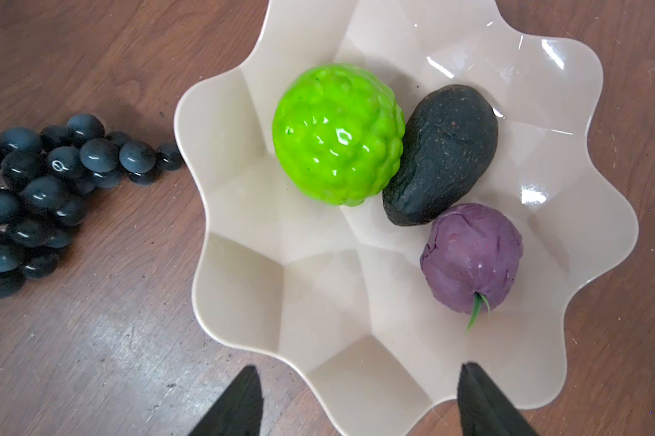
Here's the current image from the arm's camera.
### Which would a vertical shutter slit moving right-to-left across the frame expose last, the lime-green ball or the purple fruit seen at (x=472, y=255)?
The lime-green ball

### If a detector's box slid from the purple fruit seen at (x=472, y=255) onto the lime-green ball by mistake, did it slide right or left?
Left

